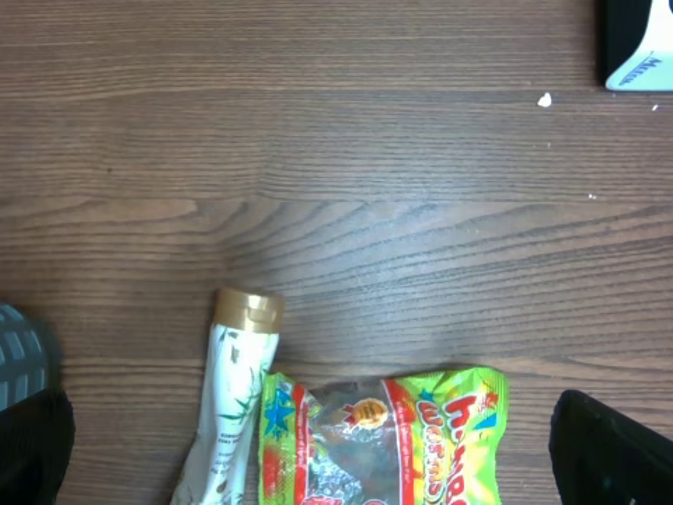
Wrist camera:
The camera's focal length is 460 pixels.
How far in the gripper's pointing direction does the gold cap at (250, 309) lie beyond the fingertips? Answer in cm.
around 18.5 centimeters
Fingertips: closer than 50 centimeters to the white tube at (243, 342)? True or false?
true
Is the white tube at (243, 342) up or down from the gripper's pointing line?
down
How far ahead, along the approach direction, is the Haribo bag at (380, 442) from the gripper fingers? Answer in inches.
around 5.8 inches
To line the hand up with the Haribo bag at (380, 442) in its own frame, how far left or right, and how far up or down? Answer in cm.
right 5.0 centimeters, down 17.6 centimeters
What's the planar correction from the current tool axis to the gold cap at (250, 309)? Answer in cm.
left 3.7 centimeters, down 9.4 centimeters
